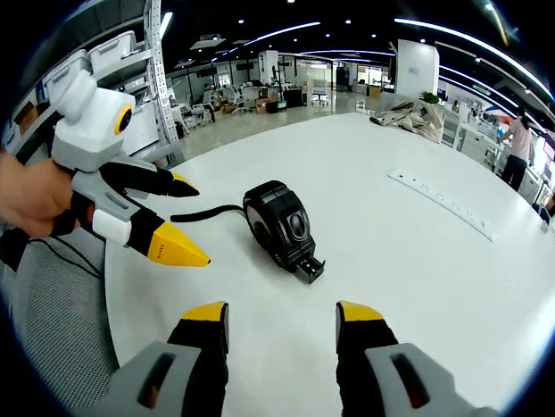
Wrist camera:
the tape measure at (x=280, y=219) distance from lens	0.179 m
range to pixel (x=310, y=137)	0.553 m
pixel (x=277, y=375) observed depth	0.122 m
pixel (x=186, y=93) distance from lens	4.579 m
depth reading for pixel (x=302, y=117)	3.518 m
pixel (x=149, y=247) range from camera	0.112 m
